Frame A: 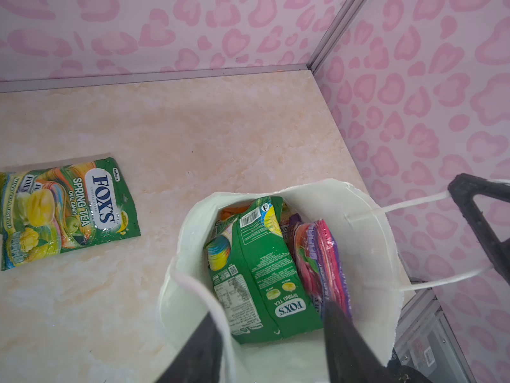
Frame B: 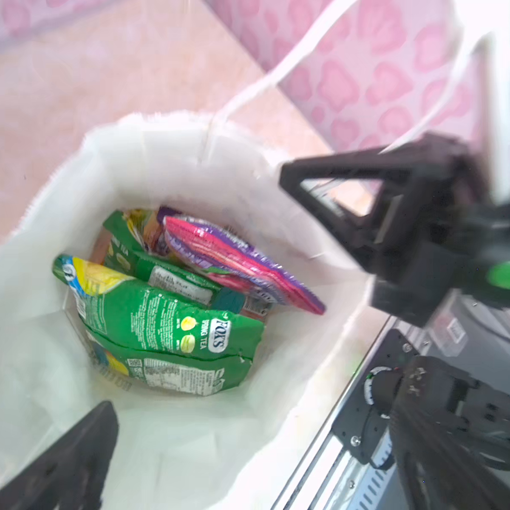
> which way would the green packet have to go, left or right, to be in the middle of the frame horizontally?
right
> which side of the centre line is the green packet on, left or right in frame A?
left
